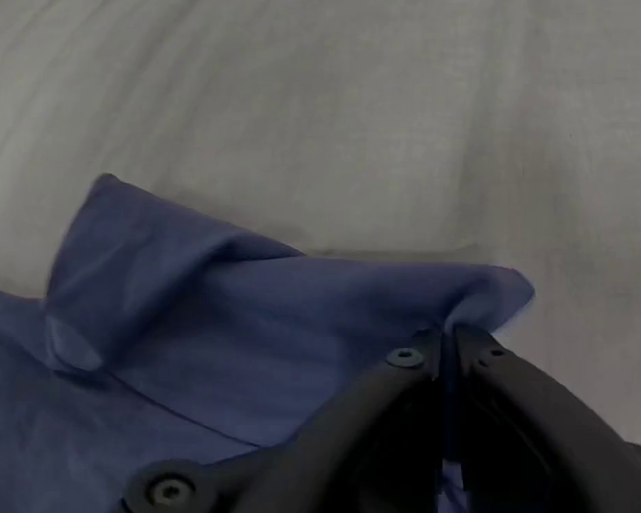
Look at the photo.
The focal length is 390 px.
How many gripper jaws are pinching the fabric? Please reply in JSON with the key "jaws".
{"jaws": 2}
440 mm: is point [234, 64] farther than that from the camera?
No.
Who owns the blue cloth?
The photo can't tell me who owns the blue cloth.
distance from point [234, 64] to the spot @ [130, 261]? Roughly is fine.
129 mm.
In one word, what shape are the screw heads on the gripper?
Round
